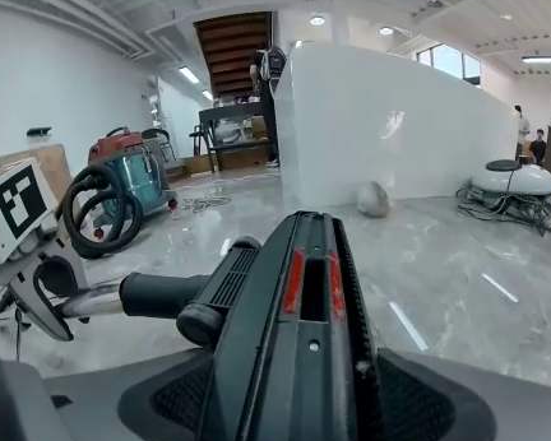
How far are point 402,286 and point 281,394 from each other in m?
0.305

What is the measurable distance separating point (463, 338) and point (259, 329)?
11.06 inches

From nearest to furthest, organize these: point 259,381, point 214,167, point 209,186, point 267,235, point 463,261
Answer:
point 259,381 → point 463,261 → point 267,235 → point 209,186 → point 214,167

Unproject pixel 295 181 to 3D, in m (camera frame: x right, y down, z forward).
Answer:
(0.086, -0.173, 0.853)

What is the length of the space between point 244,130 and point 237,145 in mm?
431

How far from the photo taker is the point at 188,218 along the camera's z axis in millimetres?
799

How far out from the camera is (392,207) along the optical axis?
0.637 m

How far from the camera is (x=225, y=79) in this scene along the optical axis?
4018 mm

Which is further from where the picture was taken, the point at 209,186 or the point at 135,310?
the point at 209,186

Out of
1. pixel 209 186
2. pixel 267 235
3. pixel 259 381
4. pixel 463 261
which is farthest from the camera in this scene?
pixel 209 186

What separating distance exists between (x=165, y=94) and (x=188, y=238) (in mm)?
5168

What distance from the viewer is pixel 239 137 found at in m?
3.388

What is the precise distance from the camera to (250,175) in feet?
6.177

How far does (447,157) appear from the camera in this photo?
2.185ft

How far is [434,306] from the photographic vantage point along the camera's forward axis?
0.214m

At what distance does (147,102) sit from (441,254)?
5.230m

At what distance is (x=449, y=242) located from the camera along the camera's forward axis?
1.207ft

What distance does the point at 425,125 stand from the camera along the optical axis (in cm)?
61.6

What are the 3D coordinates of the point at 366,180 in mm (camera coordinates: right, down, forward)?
(339, -160, 683)

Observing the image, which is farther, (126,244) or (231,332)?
(126,244)

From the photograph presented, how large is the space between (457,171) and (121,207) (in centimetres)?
140.5

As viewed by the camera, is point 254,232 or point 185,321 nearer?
point 185,321

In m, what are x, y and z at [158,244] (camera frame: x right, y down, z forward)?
(-0.381, 0.066, 0.583)
